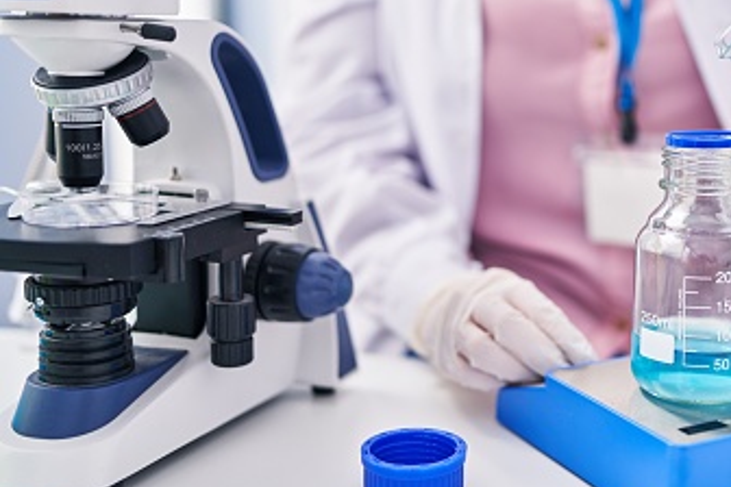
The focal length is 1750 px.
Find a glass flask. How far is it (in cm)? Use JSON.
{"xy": [699, 277], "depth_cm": 95.9}
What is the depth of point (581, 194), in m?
1.365
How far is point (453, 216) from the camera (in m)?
1.330
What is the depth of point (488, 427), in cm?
103.7
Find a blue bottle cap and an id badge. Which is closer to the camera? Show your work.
Blue bottle cap: at (412, 470), depth ≈ 90.9 cm
Id badge: at (618, 192), depth ≈ 132.7 cm
Depths: 90.9 < 132.7
Closer to the camera: blue bottle cap
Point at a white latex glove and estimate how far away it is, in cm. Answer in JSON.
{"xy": [497, 331], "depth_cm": 104.2}
